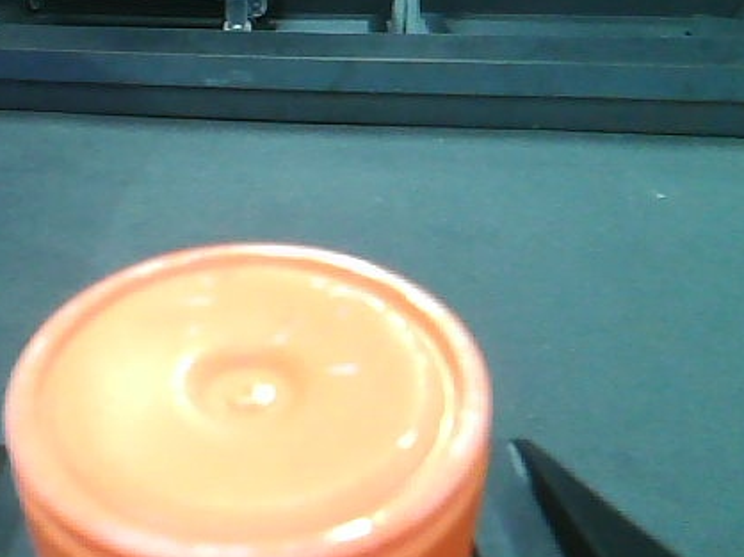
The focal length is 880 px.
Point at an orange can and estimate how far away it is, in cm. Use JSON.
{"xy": [248, 435], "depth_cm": 8.3}
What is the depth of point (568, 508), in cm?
9.2
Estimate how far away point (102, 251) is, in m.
0.77
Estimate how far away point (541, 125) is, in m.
1.00
